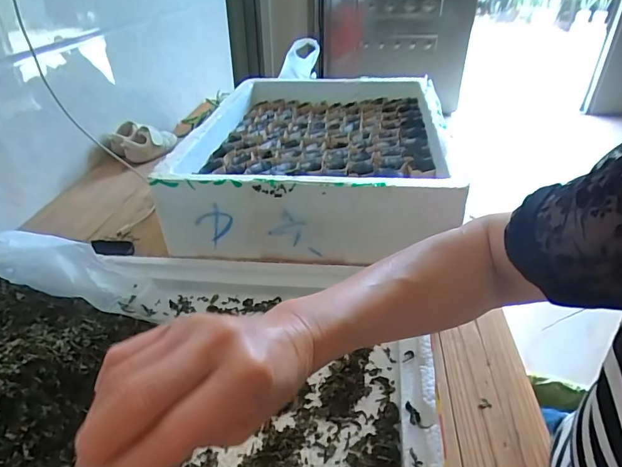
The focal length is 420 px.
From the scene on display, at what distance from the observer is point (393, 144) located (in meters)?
0.65

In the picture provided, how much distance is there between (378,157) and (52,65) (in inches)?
42.80

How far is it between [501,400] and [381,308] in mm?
217

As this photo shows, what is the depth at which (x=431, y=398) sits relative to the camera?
1.190 ft

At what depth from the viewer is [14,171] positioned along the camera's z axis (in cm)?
68.7

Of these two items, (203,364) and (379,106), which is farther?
(379,106)

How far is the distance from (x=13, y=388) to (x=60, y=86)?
1.20 metres

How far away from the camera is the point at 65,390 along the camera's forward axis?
0.36 m

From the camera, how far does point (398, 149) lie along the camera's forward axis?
632 millimetres

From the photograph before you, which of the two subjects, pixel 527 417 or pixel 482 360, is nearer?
pixel 527 417

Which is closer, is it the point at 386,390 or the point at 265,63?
the point at 386,390

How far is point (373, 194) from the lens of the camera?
0.46m

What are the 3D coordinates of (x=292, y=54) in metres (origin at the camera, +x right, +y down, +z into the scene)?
(-0.057, -0.553, 1.308)

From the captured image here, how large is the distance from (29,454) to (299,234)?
323 millimetres

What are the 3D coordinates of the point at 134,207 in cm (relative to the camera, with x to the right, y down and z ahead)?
(-30.9, -4.6, 73.5)

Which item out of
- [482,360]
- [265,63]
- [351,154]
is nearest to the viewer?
[482,360]

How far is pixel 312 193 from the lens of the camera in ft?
1.54

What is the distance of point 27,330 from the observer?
38.7 centimetres

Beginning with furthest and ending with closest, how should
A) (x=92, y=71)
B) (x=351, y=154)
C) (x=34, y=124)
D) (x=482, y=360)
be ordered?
(x=92, y=71) → (x=34, y=124) → (x=351, y=154) → (x=482, y=360)

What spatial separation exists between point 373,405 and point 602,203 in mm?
254

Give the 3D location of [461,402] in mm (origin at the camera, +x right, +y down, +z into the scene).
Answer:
(148, 166, 416)

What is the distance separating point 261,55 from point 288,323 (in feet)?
7.10

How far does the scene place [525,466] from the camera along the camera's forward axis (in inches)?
14.44
